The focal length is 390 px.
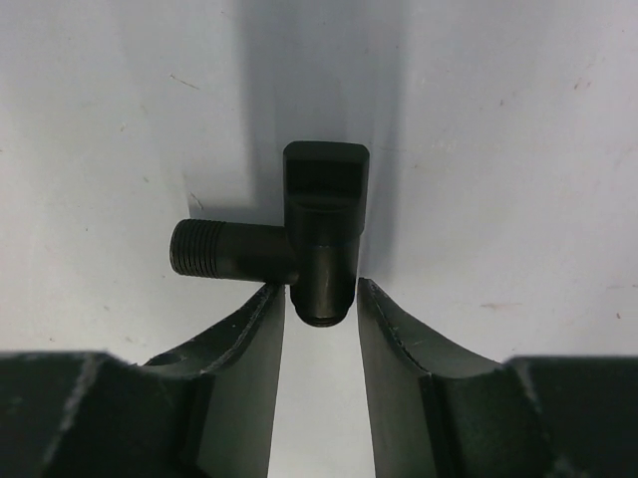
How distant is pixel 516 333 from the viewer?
16.4 centimetres

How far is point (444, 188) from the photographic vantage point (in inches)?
5.12

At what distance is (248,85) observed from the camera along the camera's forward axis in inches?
4.55

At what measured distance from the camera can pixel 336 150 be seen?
11.2cm

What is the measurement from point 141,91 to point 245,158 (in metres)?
0.04

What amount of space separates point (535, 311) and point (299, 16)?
0.457ft

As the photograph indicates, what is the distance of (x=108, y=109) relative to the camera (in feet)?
0.40

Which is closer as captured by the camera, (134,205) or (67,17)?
(67,17)

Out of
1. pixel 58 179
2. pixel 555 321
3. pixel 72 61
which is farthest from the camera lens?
pixel 555 321

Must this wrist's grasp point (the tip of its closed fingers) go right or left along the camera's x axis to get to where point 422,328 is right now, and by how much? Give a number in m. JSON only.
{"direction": "right", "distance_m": 0.025}

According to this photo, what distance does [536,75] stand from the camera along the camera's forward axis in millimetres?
109

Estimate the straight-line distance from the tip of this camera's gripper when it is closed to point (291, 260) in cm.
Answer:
2.8

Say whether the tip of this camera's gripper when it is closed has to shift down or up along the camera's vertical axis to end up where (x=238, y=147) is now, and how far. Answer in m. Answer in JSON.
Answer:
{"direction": "up", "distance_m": 0.047}

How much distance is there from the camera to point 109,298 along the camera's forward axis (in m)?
0.17

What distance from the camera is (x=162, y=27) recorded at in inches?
4.26

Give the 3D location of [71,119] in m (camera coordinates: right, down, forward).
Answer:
(-0.082, -0.039, 0.125)

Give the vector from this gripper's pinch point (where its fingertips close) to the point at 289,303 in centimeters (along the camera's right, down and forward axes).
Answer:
(-1.3, 0.9, 1.2)

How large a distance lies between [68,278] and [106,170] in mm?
59

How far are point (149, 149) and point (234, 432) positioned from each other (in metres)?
0.10

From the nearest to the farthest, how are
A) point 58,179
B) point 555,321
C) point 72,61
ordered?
point 72,61
point 58,179
point 555,321

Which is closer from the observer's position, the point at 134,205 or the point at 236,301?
the point at 134,205

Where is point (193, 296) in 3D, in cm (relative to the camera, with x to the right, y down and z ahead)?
(-5.4, 2.3, 16.3)

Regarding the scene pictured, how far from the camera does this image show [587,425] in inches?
1.21

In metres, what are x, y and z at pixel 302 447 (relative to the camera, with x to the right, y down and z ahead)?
(-0.012, 0.120, 0.225)

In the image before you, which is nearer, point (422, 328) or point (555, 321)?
point (422, 328)

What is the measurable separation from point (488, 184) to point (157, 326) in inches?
5.88

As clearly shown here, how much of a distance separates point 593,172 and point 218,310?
14.8 cm
